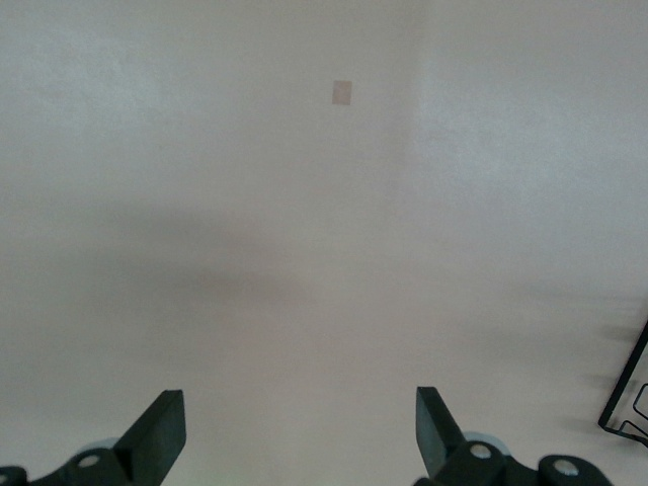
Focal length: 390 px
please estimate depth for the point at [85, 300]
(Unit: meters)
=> about 0.568 meters
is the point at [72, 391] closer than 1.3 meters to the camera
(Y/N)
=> Y
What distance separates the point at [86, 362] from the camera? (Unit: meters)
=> about 0.587 meters
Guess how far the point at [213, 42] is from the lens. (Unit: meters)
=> about 0.497 meters
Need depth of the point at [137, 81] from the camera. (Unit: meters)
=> about 0.508 meters
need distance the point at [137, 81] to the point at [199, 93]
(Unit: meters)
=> about 0.084 meters
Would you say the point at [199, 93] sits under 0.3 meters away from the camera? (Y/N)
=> N
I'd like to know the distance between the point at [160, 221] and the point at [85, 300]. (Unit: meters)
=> about 0.168 meters
